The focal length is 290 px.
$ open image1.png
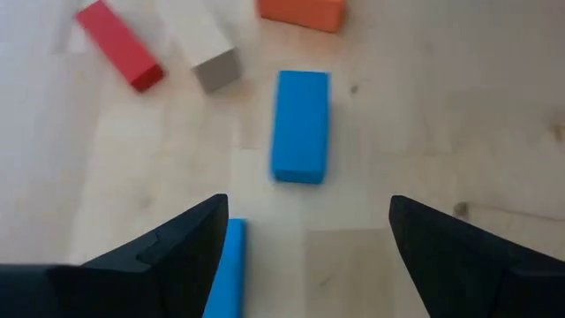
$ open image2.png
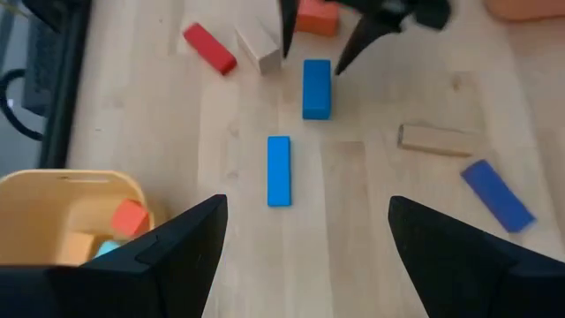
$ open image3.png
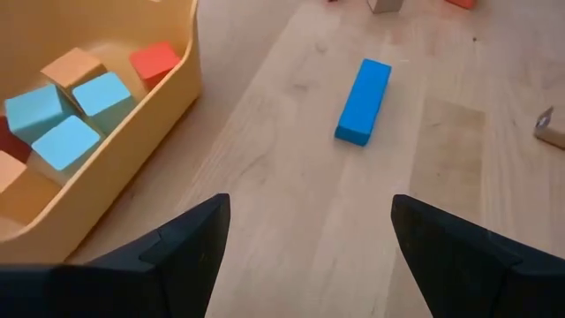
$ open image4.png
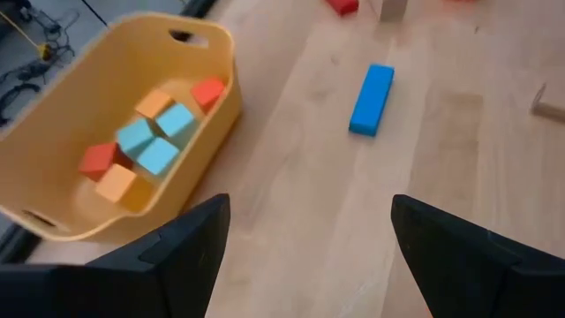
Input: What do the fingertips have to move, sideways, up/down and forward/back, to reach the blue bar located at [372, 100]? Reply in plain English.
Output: Move 2.8 inches to the right, 0.7 inches up and 6.8 inches forward.
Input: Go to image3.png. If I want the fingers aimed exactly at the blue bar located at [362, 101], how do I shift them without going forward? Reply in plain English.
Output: Move the gripper 1.9 inches to the right and 1.0 inches up.
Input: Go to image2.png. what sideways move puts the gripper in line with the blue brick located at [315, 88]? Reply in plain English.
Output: 0.8 inches to the right to line up with the blue brick located at [315, 88].
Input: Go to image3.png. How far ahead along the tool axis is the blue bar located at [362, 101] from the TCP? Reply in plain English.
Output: 4.8 inches forward.
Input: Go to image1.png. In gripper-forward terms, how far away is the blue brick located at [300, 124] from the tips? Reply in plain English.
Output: 1.9 inches ahead.
